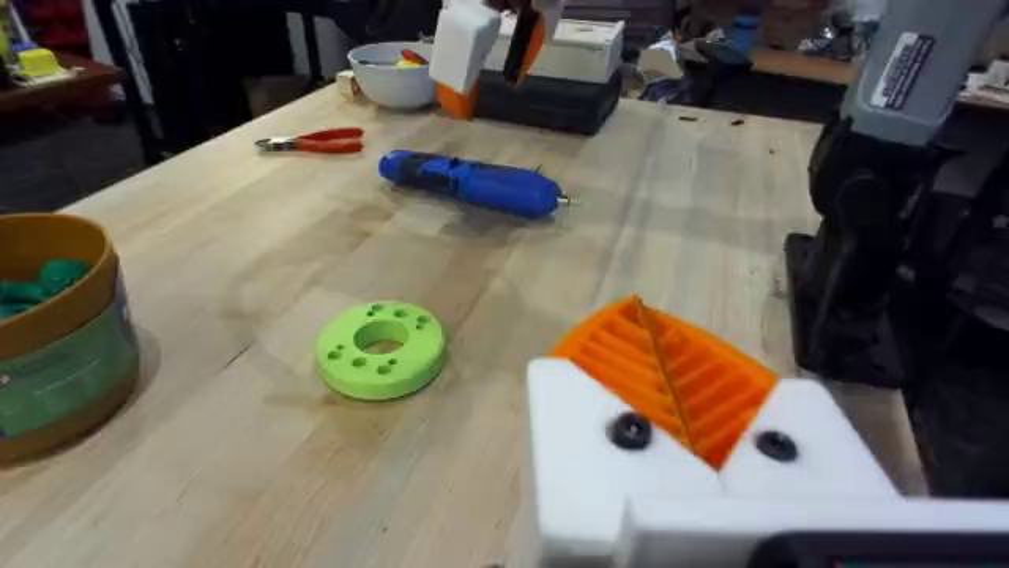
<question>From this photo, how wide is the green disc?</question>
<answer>Roughly 0.085 m</answer>
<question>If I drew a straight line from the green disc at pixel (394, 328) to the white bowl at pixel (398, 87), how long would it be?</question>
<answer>Roughly 0.501 m</answer>
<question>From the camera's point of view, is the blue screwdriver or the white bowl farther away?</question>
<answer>The white bowl</answer>
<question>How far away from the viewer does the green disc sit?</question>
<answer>Roughly 0.418 m</answer>
